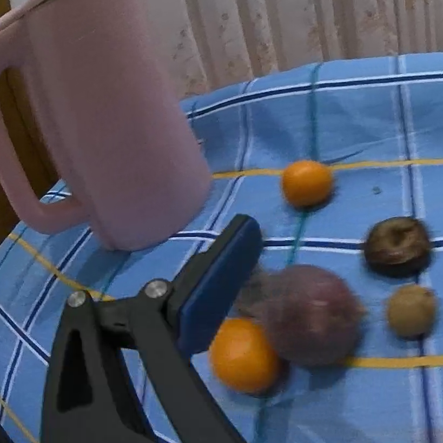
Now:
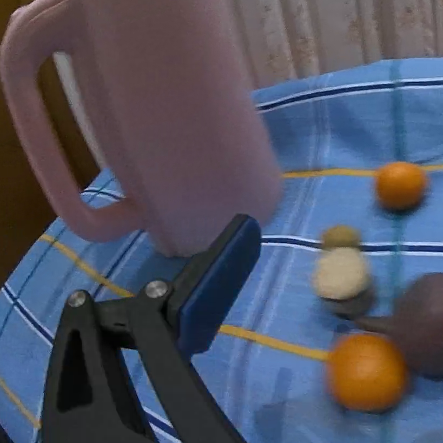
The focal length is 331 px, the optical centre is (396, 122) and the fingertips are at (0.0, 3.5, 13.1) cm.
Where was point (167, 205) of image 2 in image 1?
[104, 202]
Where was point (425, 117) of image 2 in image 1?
[340, 117]
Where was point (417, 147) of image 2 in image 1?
[331, 147]
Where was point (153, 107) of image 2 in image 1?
[89, 115]
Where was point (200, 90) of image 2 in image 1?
[127, 98]
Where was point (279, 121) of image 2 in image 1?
[212, 125]
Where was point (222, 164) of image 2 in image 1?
[148, 165]
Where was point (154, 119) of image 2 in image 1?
[90, 125]
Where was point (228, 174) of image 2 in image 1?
[154, 174]
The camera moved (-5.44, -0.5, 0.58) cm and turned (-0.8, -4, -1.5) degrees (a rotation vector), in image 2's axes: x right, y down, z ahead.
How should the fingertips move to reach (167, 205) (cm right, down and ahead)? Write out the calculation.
Same point in image 1: (104, 202)
Lens distortion: too large to triangulate
Estimated depth ≈ 17.9 cm
Right of the camera ≈ -15.4 cm
Down from the camera ≈ 5.5 cm
Offset = (right, down, depth) - fingertips = (-15.4, 5.5, 17.9) - (0.0, 3.5, 13.1) = (-15.4, 2.0, 4.8) cm
Would the fingertips close on that exact spot? no
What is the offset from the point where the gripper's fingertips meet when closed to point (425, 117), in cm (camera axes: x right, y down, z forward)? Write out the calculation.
Same point in image 1: (340, 117)
Lens distortion: small
Corrected for the turn = (340, 117) rotated by (0.8, 4, 1.5) degrees = (364, 111)
Disparity in x = 364 - 425 = -61 px
Pixels from centre = 364 - 396 = -32 px
Depth = (focal length × move right - pixels from centre × move ahead) / disparity = (331 × (-5.44) - (-32) × 0.58) / (-61) = (-1800.64 - (-18.56)) / (-61) = -1782.08 / (-61) = 29.2 cm
Right of the camera = (x - centre x) × depth / focal length = (425 - 396) × 29.2 / 331 = 2.6 cm
Down from the camera = (y - centre y) × depth / focal length = (117 - 122) × 29.2 / 331 = -0.4 cm
Offset = (right, down, depth) - fingertips = (2.6, -0.4, 29.2) - (0.0, 3.5, 13.1) = (2.6, -3.9, 16.1) cm
Would the fingertips close on that exact spot? no
